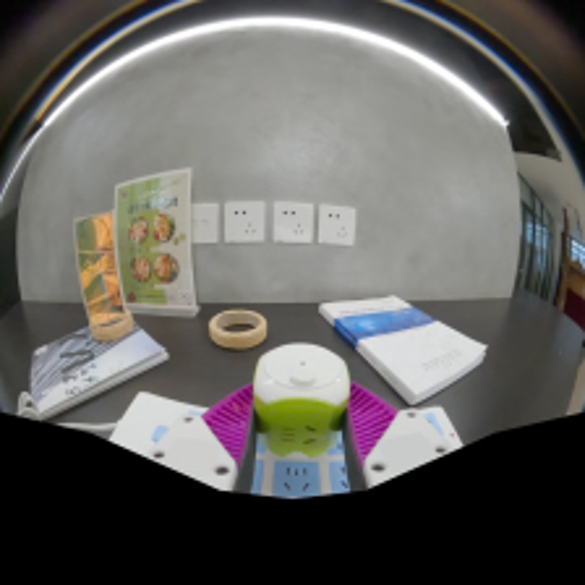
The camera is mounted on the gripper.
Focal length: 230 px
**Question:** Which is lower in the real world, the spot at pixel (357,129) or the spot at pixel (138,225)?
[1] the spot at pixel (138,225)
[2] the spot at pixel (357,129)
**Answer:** 1

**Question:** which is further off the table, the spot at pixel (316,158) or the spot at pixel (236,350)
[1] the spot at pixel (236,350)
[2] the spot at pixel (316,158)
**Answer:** 2

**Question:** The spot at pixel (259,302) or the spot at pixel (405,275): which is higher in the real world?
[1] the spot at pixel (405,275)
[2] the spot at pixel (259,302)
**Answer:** 1

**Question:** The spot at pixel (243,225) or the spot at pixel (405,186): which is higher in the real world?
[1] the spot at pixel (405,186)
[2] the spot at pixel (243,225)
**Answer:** 1

